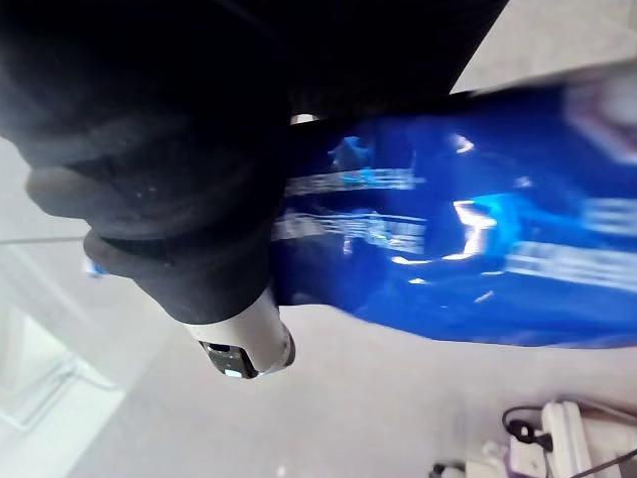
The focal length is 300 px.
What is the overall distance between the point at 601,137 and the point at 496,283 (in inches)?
1.03

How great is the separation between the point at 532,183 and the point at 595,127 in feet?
0.034

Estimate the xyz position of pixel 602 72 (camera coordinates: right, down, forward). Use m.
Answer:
(0.043, -0.025, 0.047)

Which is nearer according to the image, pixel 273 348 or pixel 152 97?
pixel 152 97

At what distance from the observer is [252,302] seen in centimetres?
7.5

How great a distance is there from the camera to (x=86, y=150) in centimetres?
4.0

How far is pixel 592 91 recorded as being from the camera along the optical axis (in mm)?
46

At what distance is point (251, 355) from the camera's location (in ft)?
0.291

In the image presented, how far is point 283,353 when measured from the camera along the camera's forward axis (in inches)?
4.21

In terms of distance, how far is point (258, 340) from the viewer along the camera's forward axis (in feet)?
0.283

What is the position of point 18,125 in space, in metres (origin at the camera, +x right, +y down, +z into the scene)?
(-0.037, -0.014, 0.037)

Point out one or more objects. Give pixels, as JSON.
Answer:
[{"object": "blue tube", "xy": [451, 259]}]

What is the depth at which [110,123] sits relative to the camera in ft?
0.125

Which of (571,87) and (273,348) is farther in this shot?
(273,348)

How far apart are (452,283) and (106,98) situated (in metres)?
0.061

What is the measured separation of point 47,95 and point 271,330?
72 mm

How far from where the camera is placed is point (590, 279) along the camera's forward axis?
0.048 metres

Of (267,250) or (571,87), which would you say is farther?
(267,250)
